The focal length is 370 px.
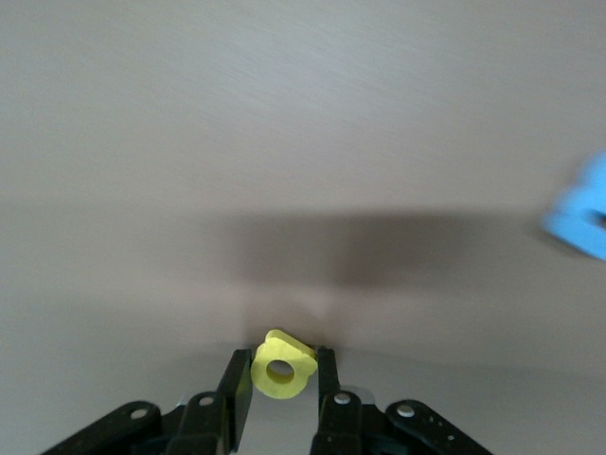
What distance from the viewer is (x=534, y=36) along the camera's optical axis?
12.4cm

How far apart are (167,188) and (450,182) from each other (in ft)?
0.367

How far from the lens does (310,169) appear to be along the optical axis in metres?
0.142

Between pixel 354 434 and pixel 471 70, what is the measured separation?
12.3 cm

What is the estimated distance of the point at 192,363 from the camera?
166 mm

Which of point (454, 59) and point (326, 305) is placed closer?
point (454, 59)

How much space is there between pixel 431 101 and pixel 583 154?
57mm

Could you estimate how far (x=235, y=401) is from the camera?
0.126 m

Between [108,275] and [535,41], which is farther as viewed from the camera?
[108,275]

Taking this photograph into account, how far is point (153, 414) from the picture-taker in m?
0.108

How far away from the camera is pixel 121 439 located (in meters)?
0.097

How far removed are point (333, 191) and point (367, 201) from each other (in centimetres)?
1.4

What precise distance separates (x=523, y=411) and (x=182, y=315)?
0.151 meters

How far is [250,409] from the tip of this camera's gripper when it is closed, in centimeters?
2.4

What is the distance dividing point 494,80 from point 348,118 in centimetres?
5.2

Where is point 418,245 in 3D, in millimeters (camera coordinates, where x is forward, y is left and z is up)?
(143, -44, -6)

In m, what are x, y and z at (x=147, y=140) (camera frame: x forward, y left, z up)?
(0.148, 0.064, 0.037)

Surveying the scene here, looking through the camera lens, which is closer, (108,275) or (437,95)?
(437,95)

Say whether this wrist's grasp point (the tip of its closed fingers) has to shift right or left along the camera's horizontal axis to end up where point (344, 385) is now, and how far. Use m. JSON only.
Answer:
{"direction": "right", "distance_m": 0.027}

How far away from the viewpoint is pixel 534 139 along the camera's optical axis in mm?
130

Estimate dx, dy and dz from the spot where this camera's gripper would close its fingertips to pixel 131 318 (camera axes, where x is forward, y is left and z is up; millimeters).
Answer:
(1, 69, 23)

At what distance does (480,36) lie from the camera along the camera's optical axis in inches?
4.94

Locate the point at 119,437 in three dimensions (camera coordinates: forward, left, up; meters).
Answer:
(0.098, 0.050, -0.055)

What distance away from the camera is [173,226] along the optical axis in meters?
0.154

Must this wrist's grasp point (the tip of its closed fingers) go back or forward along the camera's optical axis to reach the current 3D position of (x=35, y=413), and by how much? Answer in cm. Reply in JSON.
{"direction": "forward", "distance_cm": 1.9}
